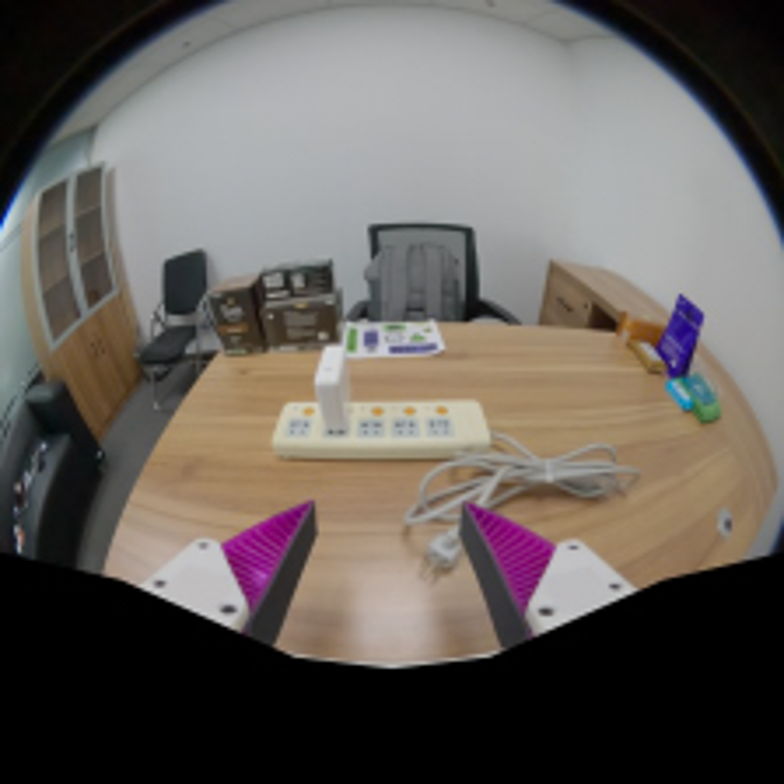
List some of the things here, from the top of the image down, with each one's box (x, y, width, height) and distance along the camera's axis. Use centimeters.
black office chair: [346, 224, 172, 102]; 105.8 cm
gray backpack: [364, 242, 98, 80]; 97.0 cm
black office chair: [136, 248, 70, 162]; 143.7 cm
cardboard box: [262, 259, 74, 42]; 48.5 cm
wooden cabinet: [539, 259, 123, 73]; 105.3 cm
cardboard box: [206, 273, 60, 81]; 49.7 cm
cardboard box: [262, 290, 81, 60]; 53.5 cm
white power adapter: [315, 346, 35, 88]; 31.8 cm
white power strip: [273, 399, 217, 59]; 36.4 cm

